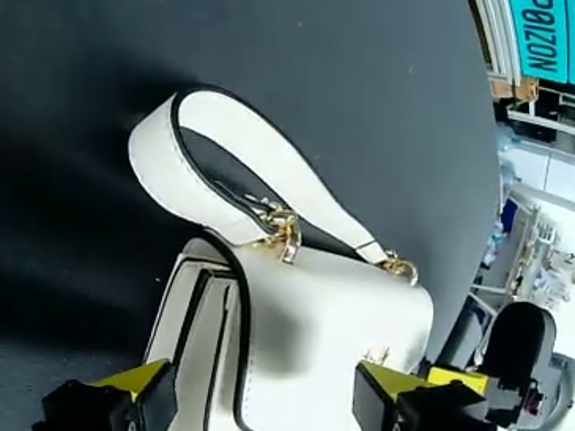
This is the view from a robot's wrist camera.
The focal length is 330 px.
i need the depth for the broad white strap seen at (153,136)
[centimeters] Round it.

9

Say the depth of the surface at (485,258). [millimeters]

3798

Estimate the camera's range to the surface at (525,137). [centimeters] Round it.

340

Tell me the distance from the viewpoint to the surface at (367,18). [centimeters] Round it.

17

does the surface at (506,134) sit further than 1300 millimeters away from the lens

yes

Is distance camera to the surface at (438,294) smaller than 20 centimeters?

no

